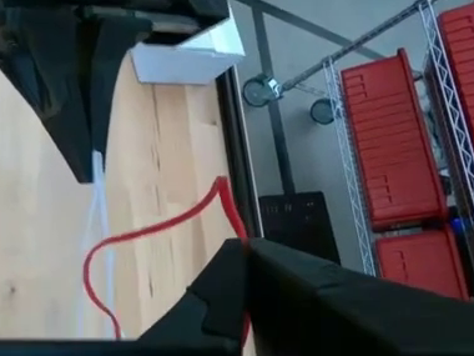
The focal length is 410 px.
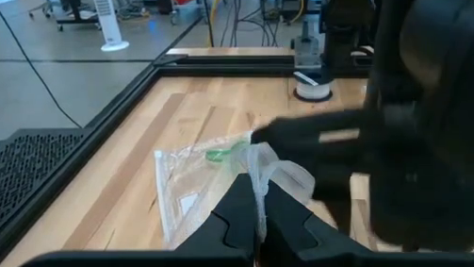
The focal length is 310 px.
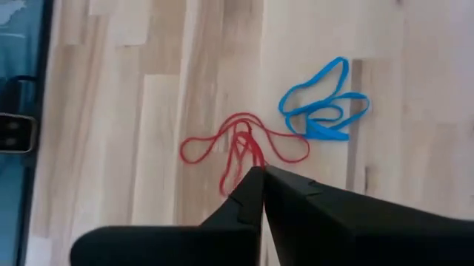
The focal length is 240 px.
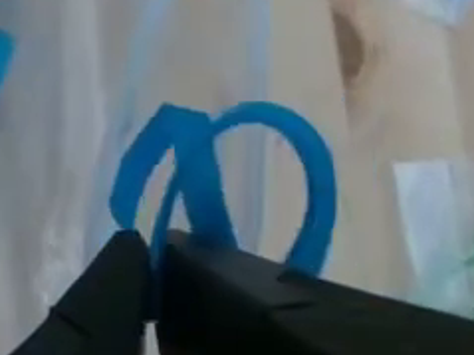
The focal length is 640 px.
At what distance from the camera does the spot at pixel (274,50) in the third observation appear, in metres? About 0.245 meters
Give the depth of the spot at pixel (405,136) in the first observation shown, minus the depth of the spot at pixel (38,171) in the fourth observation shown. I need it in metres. 1.082 meters
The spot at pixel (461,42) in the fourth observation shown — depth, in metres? About 0.270 meters
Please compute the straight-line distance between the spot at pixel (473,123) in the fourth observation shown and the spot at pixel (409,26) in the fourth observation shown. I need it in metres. About 0.044 meters
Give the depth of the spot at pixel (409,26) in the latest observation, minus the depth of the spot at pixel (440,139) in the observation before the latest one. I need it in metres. 0.055 meters
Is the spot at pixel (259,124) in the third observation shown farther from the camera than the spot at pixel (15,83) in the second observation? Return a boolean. False
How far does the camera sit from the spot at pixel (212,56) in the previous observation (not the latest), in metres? About 0.258 meters
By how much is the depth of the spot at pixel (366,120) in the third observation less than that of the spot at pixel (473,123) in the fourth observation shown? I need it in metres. 0.048 meters
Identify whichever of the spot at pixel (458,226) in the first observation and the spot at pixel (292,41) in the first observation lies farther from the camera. The spot at pixel (292,41) in the first observation
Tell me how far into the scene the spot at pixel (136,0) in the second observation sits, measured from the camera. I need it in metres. About 3.770 meters
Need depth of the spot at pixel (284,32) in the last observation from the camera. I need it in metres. About 0.248 meters
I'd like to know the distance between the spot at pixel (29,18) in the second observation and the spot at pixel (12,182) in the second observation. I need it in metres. About 5.194 meters
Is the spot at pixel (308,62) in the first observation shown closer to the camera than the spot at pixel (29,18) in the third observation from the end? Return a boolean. True
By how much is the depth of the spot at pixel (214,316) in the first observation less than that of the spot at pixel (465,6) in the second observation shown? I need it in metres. 0.036 meters
